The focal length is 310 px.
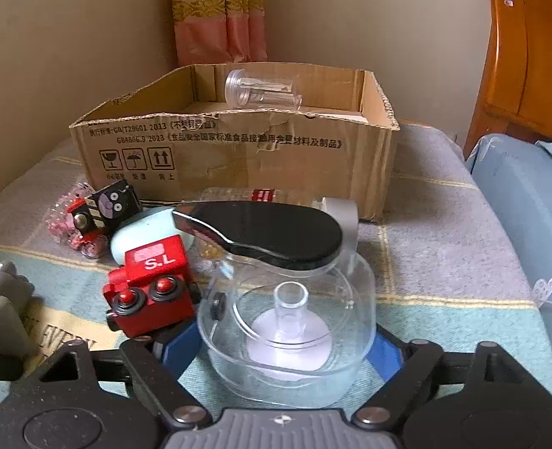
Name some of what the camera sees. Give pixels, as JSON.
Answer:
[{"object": "clear bowl", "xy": [288, 324]}]

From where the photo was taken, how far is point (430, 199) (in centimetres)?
25.3

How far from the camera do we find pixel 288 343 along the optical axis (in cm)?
10.8

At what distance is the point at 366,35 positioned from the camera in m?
0.848

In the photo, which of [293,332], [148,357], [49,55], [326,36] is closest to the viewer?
[148,357]

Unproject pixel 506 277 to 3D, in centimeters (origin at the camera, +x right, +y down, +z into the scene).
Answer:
(16.9, 3.5, 18.0)

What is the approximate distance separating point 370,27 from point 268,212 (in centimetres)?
98.8

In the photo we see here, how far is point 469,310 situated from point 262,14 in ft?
2.779

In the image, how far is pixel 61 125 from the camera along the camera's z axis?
16.93 inches

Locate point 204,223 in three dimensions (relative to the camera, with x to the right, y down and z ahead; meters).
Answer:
(-0.030, -0.001, 0.129)

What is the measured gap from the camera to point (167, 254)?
16.1cm

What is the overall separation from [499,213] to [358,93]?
0.507 meters

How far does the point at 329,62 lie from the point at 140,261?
986 mm

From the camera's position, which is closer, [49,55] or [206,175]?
[206,175]

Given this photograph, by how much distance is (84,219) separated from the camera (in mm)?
175

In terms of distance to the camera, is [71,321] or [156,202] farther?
[156,202]

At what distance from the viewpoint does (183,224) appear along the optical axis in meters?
0.145

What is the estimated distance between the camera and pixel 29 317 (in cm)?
15.3
